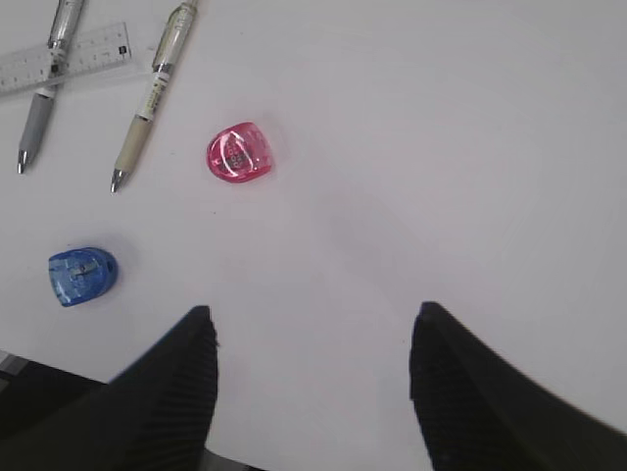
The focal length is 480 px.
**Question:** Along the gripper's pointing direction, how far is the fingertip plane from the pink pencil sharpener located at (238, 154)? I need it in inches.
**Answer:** 8.3 inches

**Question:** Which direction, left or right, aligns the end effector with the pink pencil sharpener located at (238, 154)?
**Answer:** left

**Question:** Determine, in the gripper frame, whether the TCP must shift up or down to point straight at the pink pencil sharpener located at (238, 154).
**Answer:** down

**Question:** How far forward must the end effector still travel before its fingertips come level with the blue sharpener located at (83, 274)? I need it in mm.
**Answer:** 182 millimetres

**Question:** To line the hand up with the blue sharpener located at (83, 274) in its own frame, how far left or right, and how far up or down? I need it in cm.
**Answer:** left by 14.8 centimetres and down by 9.5 centimetres

